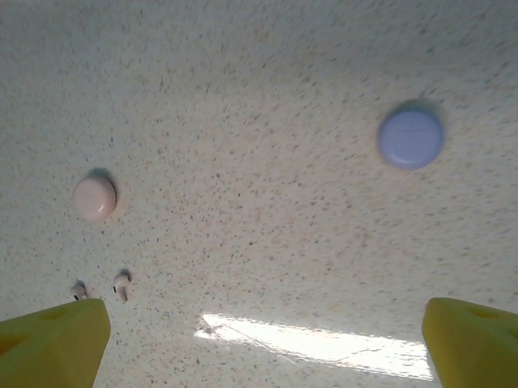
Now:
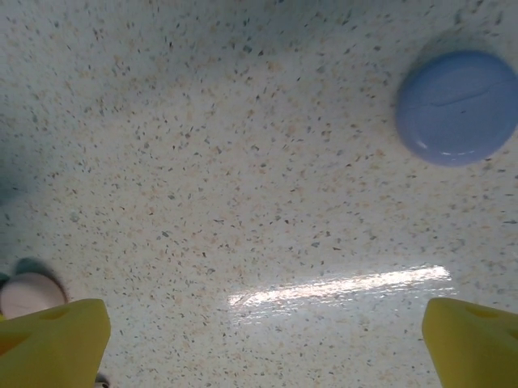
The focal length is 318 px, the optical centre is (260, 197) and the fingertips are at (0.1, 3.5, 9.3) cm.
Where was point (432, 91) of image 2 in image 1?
[398, 123]
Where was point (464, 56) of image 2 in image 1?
[417, 111]
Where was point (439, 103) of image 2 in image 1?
[401, 130]
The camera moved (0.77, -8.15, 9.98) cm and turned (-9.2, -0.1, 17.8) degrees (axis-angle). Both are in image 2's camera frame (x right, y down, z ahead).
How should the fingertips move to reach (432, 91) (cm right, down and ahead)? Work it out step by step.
Same point in image 1: (398, 123)
Lens distortion: small
With the camera's turn undone = (398, 123) rotated by (9.2, 0.1, -17.8) degrees = (368, 25)
Shift in y = 25 - 91 = -66 px
Pixels from centre = 25 - 197 = -172 px
Depth = (focal length * move down - pixels from centre * move ahead) / shift = (318 * (-8.15) - (-172) * 9.98) / (-66) = (-2591.7 - (-1716.56)) / (-66) = -875.14 / (-66) = 13.3 cm
Right of the camera = (x - centre x) * depth / focal length = (432 - 260) * 13.3 / 318 = 7.2 cm
Down from the camera = (y - centre y) * depth / focal length = (91 - 197) * 13.3 / 318 = -4.4 cm
From the fingertips = (right, down, depth) - fingertips = (7.2, -4.4, 13.3) - (0.1, 3.5, 9.3) = (7.1, -7.9, 4.0) cm
Between the fingers? no
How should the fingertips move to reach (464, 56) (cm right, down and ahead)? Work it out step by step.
Same point in image 1: (417, 111)
Lens distortion: small
With the camera's turn undone = (417, 111) rotated by (9.2, 0.1, -17.8) degrees = (385, 5)
Shift in x = 385 - 464 = -79 px
Pixels from centre = 385 - 260 = 125 px
Depth = (focal length * move right - pixels from centre * move ahead) / shift = (318 * 0.77 - 125 * 9.98) / (-79) = (244.86 - 1247.5) / (-79) = -1002.64 / (-79) = 12.7 cm
Right of the camera ~ 8.3 cm
Down from the camera ~ -5.7 cm
From the fingertips = (right, down, depth) - fingertips = (8.3, -5.7, 12.7) - (0.1, 3.5, 9.3) = (8.2, -9.2, 3.4) cm
Between the fingers? no
